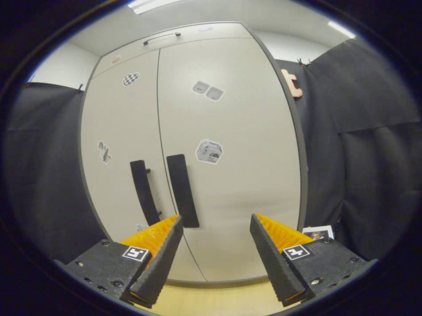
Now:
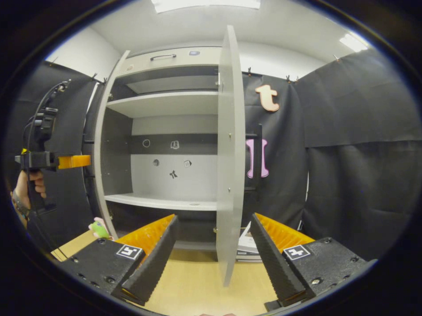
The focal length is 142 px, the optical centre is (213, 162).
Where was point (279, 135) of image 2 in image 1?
[310, 122]
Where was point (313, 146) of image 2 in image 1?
[345, 131]
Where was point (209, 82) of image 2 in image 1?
hidden
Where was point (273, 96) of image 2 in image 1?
[293, 81]
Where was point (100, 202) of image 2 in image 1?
hidden
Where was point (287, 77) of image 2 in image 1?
[299, 61]
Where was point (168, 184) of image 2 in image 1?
hidden
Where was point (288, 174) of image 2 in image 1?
[326, 166]
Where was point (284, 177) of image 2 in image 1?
[322, 168]
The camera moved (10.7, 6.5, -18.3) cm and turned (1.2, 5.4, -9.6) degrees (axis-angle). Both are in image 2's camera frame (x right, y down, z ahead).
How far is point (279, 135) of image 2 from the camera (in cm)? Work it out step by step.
Same point in image 1: (310, 122)
Lens distortion: too large to triangulate
Depth ≈ 100.4 cm
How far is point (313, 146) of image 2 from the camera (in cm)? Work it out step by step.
Same point in image 1: (345, 131)
Lens distortion: too large to triangulate
Depth ≈ 92.3 cm
